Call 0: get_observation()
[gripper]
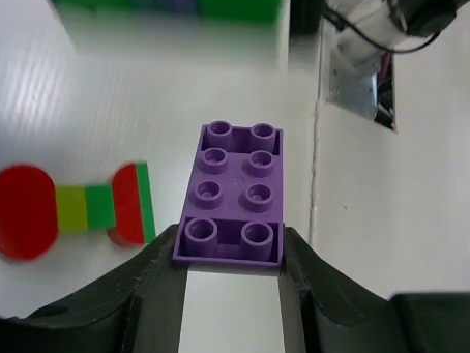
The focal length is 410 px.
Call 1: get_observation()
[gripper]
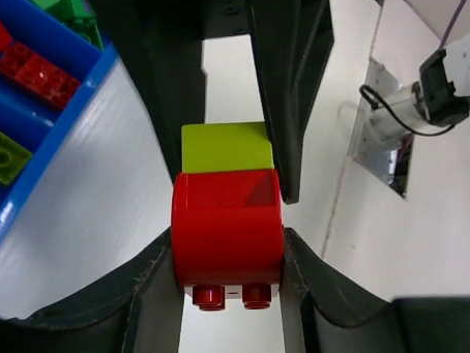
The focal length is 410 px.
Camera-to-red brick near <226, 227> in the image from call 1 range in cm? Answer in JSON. {"result_cm": 11.6}
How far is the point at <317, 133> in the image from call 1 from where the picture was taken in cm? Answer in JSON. {"result_cm": 54.9}
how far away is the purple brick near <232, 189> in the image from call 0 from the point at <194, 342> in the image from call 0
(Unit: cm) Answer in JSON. {"result_cm": 23.6}
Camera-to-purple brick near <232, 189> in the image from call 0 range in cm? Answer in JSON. {"result_cm": 13.6}
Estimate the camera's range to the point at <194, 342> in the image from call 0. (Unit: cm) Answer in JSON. {"result_cm": 32.9}
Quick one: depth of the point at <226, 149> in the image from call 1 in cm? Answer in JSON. {"result_cm": 14.1}
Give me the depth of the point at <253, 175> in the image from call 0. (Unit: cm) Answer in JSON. {"result_cm": 14.0}
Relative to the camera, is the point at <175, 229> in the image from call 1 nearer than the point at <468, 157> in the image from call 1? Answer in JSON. {"result": true}
